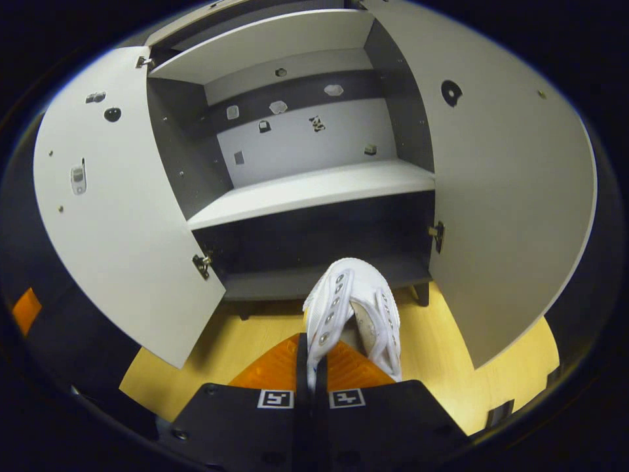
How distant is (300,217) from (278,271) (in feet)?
0.70

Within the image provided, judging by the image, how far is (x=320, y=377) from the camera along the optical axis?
0.265 feet

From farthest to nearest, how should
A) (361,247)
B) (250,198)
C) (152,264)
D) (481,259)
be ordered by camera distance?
(361,247) > (250,198) > (152,264) > (481,259)

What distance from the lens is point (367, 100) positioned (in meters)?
0.45

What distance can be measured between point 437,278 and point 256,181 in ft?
1.81

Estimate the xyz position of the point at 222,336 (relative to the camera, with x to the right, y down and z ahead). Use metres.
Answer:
(-0.243, 0.302, 0.460)

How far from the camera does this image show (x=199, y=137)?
439 millimetres

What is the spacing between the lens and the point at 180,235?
0.34m

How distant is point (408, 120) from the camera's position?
34.5cm

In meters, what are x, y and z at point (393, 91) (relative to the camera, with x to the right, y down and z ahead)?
(0.185, -0.379, 0.350)

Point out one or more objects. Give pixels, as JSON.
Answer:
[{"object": "white canvas shoe", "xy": [354, 309]}]

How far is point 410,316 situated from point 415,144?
431 millimetres

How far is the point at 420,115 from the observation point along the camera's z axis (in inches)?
10.90

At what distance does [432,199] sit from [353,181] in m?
0.15

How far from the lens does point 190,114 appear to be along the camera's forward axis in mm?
393

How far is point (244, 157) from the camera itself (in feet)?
1.84

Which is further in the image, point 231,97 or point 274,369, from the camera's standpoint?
point 231,97

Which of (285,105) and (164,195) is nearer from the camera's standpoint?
(164,195)
